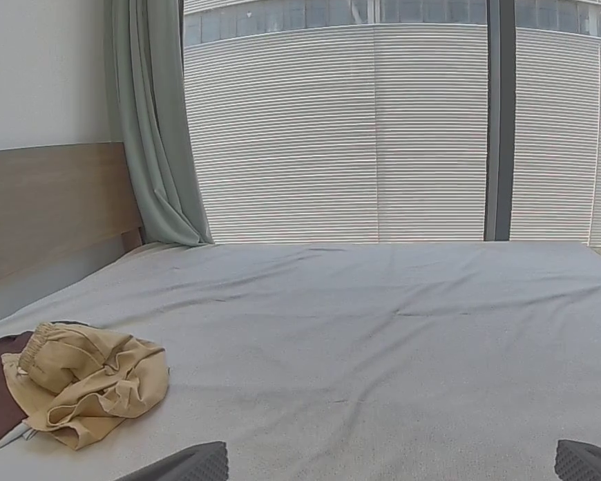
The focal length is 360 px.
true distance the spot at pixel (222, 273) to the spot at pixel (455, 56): 1.27 meters
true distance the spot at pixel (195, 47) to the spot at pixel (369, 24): 0.79 meters
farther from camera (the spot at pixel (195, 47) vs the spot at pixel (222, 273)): the spot at pixel (195, 47)
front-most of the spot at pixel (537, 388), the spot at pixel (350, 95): the spot at pixel (537, 388)
